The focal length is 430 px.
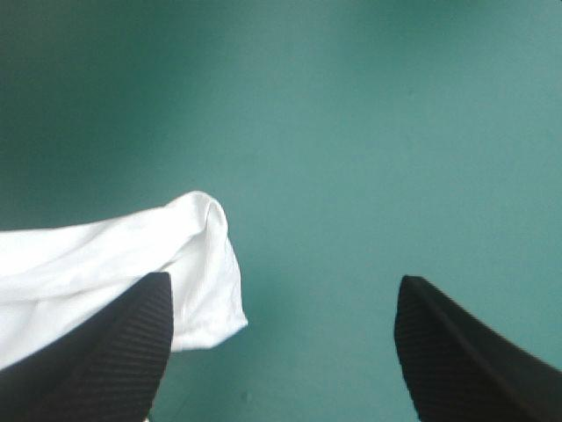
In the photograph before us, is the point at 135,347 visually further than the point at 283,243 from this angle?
No

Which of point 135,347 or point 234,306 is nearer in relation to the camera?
point 135,347

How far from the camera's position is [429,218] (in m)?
0.314

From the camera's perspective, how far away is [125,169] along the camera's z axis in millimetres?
290

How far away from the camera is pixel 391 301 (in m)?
0.300

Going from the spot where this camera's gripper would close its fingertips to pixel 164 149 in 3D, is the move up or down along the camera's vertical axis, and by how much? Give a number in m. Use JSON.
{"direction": "up", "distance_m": 0.060}

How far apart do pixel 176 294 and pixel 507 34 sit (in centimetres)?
32.0

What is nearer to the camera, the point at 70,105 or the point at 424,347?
the point at 424,347

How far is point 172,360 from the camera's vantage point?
274 millimetres

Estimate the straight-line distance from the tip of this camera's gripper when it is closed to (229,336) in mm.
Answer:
172

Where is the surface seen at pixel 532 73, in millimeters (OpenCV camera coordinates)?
(200, -93, 346)

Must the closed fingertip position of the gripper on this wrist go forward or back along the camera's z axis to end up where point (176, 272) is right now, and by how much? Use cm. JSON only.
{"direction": "forward", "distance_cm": 15.0}

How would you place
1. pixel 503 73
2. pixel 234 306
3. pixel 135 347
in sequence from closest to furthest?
pixel 135 347, pixel 234 306, pixel 503 73

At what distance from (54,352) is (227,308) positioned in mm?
200

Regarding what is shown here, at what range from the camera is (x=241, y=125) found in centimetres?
30.6

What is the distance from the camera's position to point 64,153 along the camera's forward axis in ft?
0.938

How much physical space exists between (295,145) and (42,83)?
17.5cm

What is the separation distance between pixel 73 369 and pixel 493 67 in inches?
14.17

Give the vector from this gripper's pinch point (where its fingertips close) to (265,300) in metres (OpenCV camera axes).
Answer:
(-0.011, 0.041, 0.166)

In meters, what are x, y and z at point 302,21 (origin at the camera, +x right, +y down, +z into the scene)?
(0.017, -0.127, 0.327)

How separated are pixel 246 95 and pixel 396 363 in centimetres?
21.1

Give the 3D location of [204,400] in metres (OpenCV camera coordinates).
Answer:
(-0.047, 0.131, 0.272)

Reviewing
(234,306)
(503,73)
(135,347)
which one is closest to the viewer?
(135,347)

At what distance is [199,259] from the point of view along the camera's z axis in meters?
0.272

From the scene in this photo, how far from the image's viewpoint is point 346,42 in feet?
1.080

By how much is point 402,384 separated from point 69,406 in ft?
0.884

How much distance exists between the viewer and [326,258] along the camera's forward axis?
0.298 m
